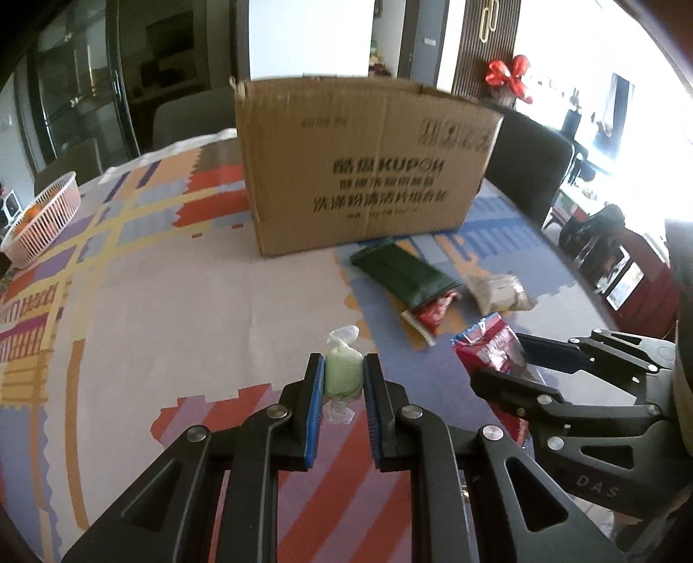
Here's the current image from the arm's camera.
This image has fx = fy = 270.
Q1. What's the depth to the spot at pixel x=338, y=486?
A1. 0.134 metres

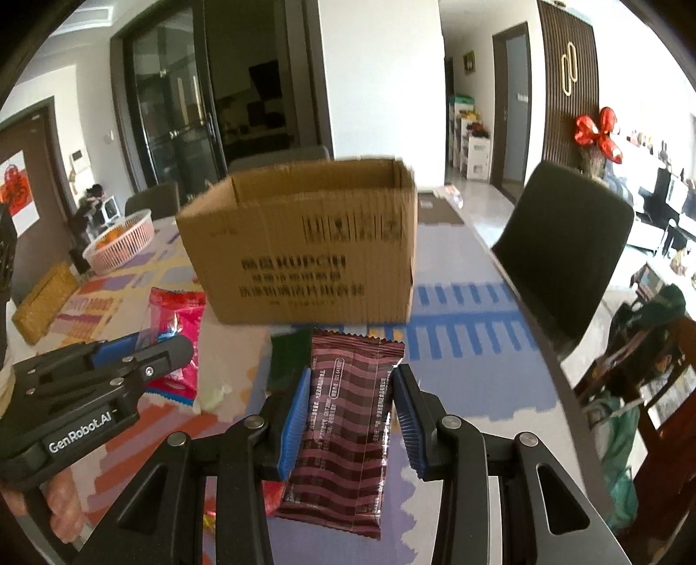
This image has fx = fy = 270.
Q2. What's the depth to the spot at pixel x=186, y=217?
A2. 0.212 metres

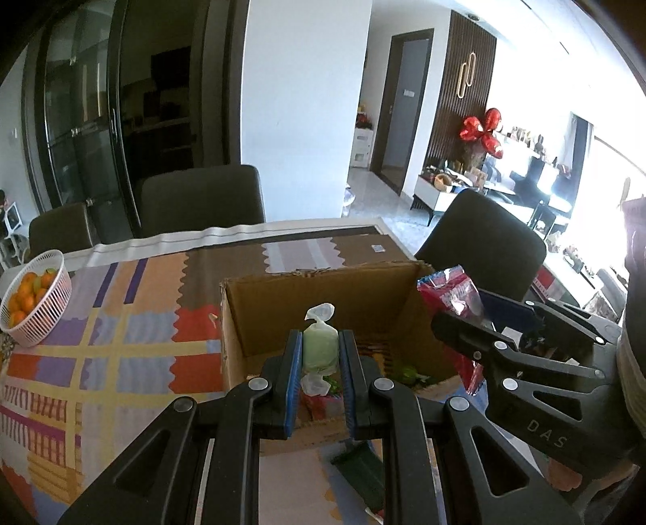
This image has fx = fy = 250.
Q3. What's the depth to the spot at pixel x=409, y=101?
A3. 2.527 metres

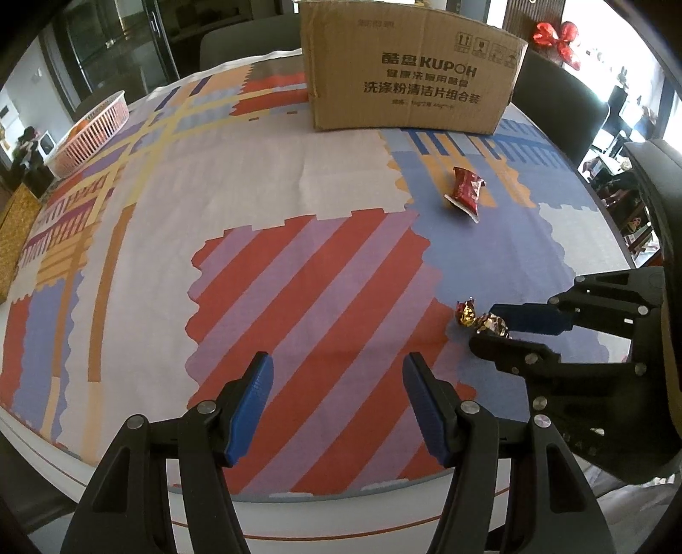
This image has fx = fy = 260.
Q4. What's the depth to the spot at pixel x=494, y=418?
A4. 0.065 metres

